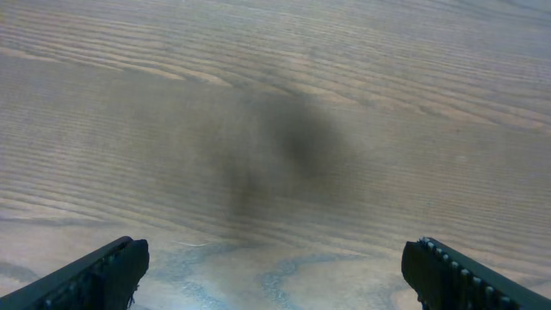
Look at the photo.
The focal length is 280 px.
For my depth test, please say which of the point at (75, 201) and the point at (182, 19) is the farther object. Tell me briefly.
That's the point at (182, 19).
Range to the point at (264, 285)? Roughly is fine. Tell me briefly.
10 inches, roughly.
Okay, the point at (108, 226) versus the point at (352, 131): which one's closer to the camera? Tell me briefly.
The point at (108, 226) is the nearer one.
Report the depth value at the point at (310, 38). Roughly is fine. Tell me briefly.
The depth is 15 inches.
